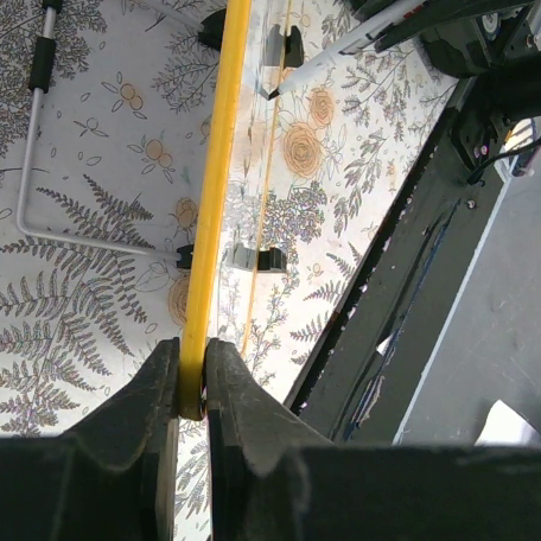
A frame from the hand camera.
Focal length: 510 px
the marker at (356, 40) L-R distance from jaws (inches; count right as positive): 3
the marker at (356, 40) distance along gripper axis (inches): 6
